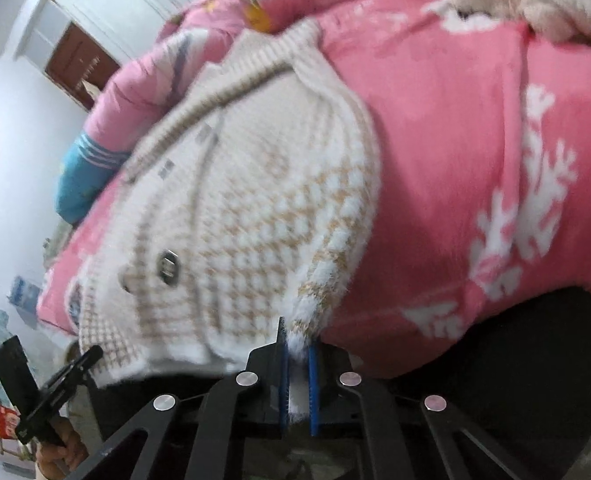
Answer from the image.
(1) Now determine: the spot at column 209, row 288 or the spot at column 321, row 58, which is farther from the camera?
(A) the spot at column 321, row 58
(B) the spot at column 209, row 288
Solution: (A)
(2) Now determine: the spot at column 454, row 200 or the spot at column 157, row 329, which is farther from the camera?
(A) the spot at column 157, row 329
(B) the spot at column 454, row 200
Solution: (A)
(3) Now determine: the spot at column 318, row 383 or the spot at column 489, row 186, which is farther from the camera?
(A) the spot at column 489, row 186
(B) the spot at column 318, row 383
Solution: (A)
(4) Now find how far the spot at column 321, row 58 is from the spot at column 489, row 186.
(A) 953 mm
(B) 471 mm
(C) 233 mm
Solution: (C)
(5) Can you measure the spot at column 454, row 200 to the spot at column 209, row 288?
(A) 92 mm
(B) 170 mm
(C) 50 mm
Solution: (B)
